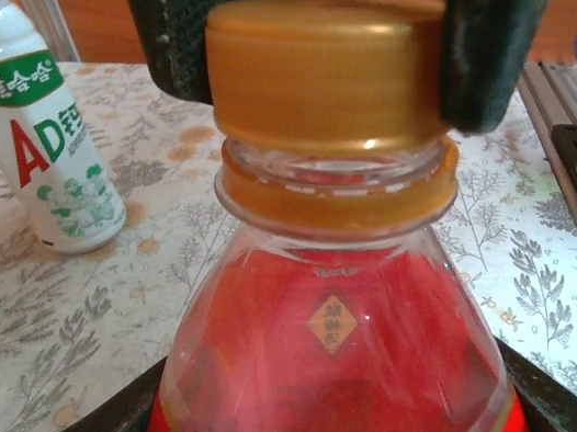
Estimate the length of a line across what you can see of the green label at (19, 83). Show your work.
Physical size ≈ 2.8 cm
Opposite edges: (12, 58), (26, 105)
Apparent size = sqrt((26 - 12)^2 + (105 - 58)^2) = 49 px
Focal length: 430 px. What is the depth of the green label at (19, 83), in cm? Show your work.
Depth = focal length * physical size / apparent size = 430 * 2.8 / 49 = 24.6 cm
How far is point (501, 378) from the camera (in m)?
0.067
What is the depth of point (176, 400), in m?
0.062
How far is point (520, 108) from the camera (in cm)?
51.9
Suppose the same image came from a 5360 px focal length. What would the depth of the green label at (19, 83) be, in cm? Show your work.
Depth = focal length * physical size / apparent size = 5360 * 2.8 / 49 = 306.3 cm
